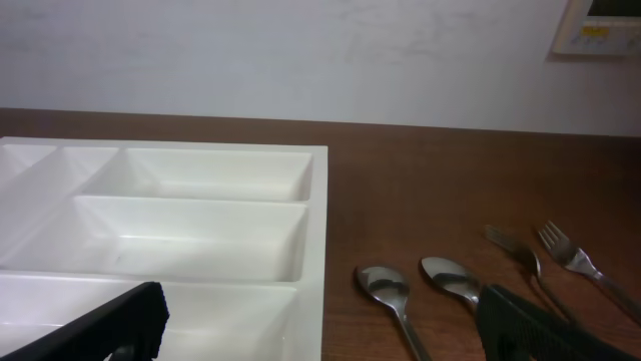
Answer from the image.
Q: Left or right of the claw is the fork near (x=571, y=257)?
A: Right
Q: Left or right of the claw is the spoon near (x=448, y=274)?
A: Right
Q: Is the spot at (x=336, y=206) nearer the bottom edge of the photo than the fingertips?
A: No
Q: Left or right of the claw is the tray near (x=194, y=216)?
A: Left
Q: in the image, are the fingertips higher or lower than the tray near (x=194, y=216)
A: Lower
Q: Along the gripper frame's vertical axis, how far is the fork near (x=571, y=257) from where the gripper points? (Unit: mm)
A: 140 millimeters down
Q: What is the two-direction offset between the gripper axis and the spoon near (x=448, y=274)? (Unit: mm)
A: 127 millimeters to the right, then 145 millimeters down
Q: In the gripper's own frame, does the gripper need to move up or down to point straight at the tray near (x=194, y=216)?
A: Down
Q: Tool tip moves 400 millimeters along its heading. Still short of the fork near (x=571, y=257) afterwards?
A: No
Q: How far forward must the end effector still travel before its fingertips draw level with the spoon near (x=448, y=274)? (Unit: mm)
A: 179 millimeters
